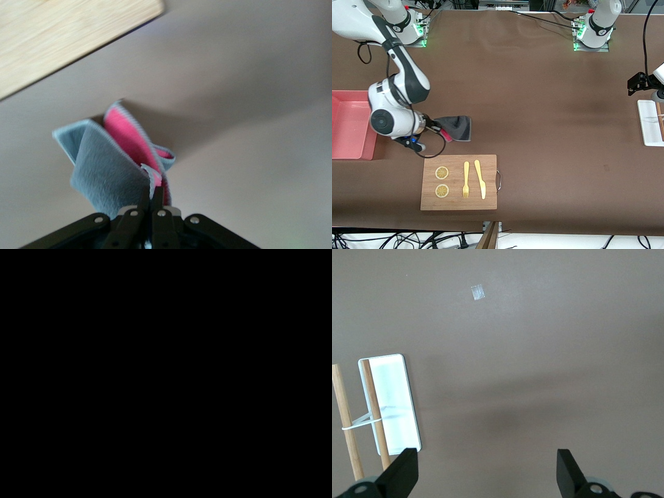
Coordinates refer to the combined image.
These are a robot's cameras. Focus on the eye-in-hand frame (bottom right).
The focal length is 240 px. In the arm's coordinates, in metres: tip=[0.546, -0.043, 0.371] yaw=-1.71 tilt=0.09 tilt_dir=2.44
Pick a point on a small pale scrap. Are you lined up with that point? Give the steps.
Small pale scrap: pixel (478, 292)
Going straight down, the gripper lands at: (506, 364)
Gap right in the image ≈ -0.060 m
Gap up in the image ≈ 0.161 m
Image right, in the arm's axes = (cos(yaw), sin(yaw)) = (cos(-1.71), sin(-1.71)) = (-0.139, -0.990)
Image up, in the arm's axes = (-sin(yaw), cos(yaw)) = (0.990, -0.139)
Move = gap right · image right + gap up · image up = -0.060 · (-0.139, -0.990) + 0.161 · (0.990, -0.139) = (0.168, 0.037) m
New position = tip + move = (0.546, -0.043) + (0.168, 0.037) = (0.714, -0.006) m
Distance to move = √(0.168² + 0.037²) = 0.172 m
Lined up (within 0.02 m)? 0.172 ≥ 0.02, so no
